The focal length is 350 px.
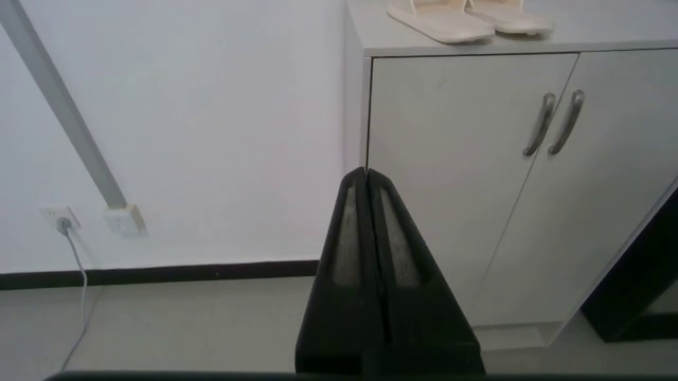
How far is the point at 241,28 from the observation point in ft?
1.83

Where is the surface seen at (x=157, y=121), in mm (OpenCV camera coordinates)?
(-333, -139, 641)

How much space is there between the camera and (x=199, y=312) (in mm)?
856

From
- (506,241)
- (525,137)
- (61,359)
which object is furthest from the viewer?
(61,359)

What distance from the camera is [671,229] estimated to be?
0.62m

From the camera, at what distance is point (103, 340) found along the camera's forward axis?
80.6 centimetres

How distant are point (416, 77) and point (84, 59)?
1.807ft

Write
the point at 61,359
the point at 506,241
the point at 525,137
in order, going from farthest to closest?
the point at 61,359 > the point at 506,241 > the point at 525,137

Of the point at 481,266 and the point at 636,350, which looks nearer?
the point at 481,266

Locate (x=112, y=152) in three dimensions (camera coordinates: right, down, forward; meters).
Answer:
(-0.439, -0.084, 0.675)

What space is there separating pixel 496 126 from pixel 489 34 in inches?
4.27

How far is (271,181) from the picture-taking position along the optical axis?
74.2 cm

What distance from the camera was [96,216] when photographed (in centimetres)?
77.0

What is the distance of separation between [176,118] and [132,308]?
1.719 feet

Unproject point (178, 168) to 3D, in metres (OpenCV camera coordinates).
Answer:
(-0.323, -0.055, 0.706)

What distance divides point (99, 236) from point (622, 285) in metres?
1.19

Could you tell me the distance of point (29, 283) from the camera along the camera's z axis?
88.4 cm

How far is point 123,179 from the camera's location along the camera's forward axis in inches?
28.13

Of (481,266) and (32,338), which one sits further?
(32,338)

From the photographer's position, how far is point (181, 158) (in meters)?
0.69

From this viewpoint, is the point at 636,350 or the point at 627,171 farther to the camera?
the point at 636,350

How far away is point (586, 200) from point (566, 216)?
35 mm

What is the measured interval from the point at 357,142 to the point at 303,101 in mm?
256
